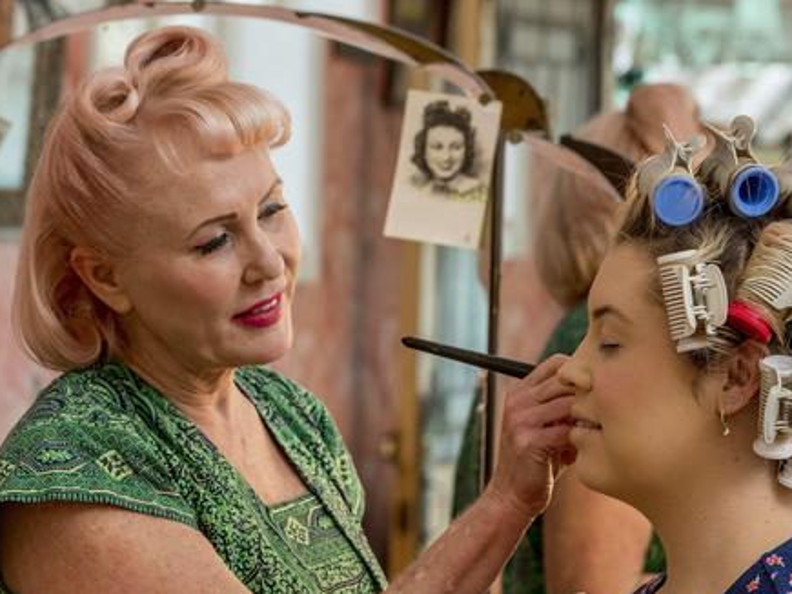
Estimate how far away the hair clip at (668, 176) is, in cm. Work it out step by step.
Edge pixels: (666, 126), (675, 227)
True size ≈ 6.8 cm
Size in pixels = √((675 − 666)² + (227 − 126)²) = 101 px
Focal length ≈ 2390 px
Distance from the camera = focal length × true size / size in pixels = 2390 × 6.8 / 101 = 160.9 cm
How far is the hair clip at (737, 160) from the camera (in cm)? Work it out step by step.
Edge pixels: (713, 124), (754, 219)
True size ≈ 7.0 cm
Size in pixels = √((754 − 713)² + (219 − 124)²) = 103 px
Distance from the camera = focal length × true size / size in pixels = 2390 × 7.0 / 103 = 162.4 cm
